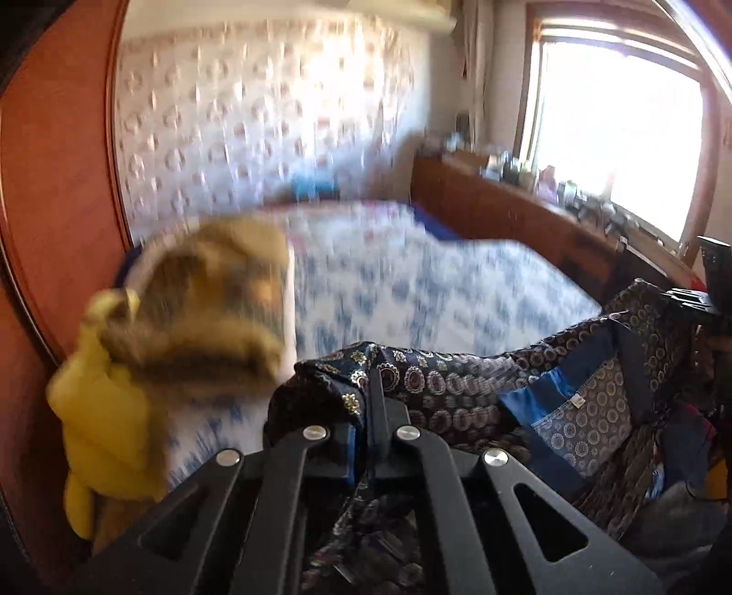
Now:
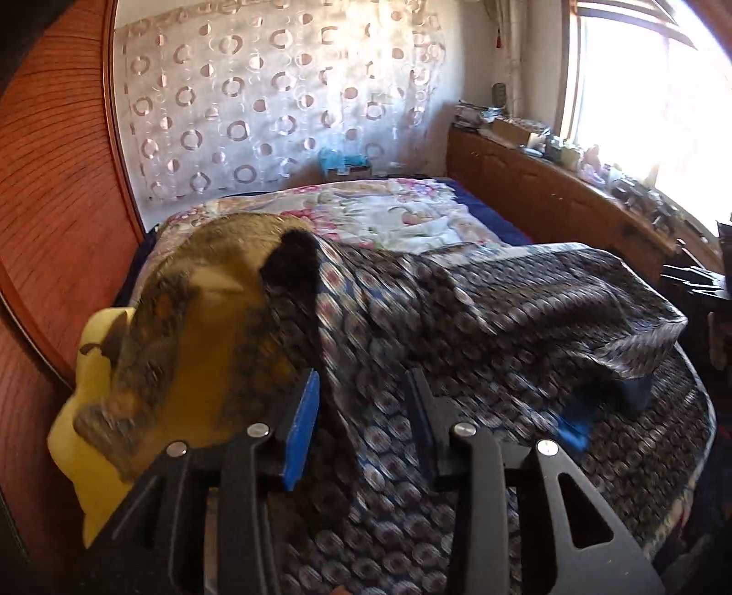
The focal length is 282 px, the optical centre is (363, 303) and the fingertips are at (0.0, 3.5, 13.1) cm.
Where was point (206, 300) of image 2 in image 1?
[209, 265]
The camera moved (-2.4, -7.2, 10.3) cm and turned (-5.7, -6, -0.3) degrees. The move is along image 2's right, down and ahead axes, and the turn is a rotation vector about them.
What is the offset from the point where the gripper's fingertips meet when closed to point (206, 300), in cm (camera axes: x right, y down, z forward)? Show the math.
Same point in image 1: (209, 265)
Lens distortion: too large to triangulate
Estimated depth ≈ 19.5 cm
Right of the camera ≈ -12.3 cm
Down from the camera ≈ -0.3 cm
From the fingertips = (right, down, depth) − fingertips = (-12.3, -0.3, 19.5) − (0.0, 3.5, 13.1) = (-12.3, -3.8, 6.4) cm
Between the fingers? no
